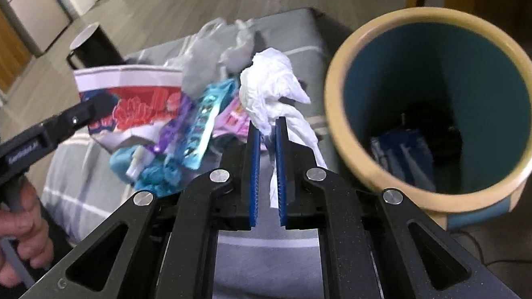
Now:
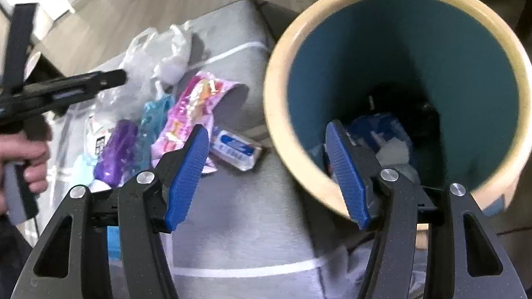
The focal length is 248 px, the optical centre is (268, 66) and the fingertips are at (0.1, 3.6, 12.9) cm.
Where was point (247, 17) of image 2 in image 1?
[308, 24]
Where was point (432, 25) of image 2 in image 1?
[467, 53]
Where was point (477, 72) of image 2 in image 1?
[500, 99]
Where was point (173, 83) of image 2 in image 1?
[235, 70]
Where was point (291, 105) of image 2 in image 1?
[346, 102]
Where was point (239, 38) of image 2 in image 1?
[301, 40]
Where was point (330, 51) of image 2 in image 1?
[378, 65]
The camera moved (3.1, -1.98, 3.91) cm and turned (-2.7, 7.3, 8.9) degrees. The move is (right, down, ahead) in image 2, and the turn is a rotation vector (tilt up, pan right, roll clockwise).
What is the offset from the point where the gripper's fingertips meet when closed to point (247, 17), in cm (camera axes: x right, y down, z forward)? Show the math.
Match in image 1: (308, 24)
Lens distortion: small
Without the rotation = (308, 24) rotated by (2.7, -7.3, -8.9) degrees = (269, 9)
Shift in x = 269 - 247 = 22 px
Pixels from centre = 269 - 268 = 1 px
Depth = (focal length × move right - pixels from centre × move ahead) / shift = (248 × 3.1 - 1 × 3.91) / 22 = (768.8 - 3.91) / 22 = 764.89 / 22 = 34.8 cm
Right of the camera ≈ -3.1 cm
Down from the camera ≈ -7.0 cm
Offset = (right, down, depth) - fingertips = (-3.1, -7.0, 34.8) - (0.1, 3.6, 12.9) = (-3.2, -10.6, 21.9) cm
Would the fingertips close on that exact spot? no
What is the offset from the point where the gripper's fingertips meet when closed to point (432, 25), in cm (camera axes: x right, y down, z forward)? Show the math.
Match in image 1: (467, 53)
Lens distortion: too large to triangulate
Depth ≈ 25.2 cm
Right of the camera ≈ 20.0 cm
Down from the camera ≈ -5.0 cm
Offset = (right, down, depth) - fingertips = (20.0, -5.0, 25.2) - (0.1, 3.6, 12.9) = (19.9, -8.6, 12.3) cm
Would the fingertips close on that exact spot? no
